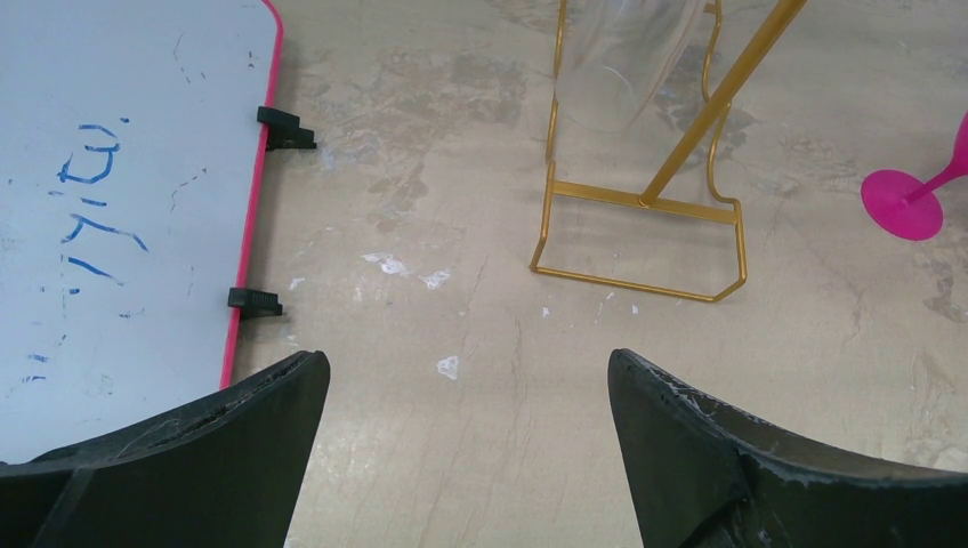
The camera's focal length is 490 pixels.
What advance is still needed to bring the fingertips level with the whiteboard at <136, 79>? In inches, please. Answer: Along the tool axis, the whiteboard at <136, 79> sits beyond the tool tip by 8.9 in.
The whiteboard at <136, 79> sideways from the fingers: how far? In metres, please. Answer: The off-center distance of the whiteboard at <136, 79> from the gripper centerline is 0.221 m to the left.
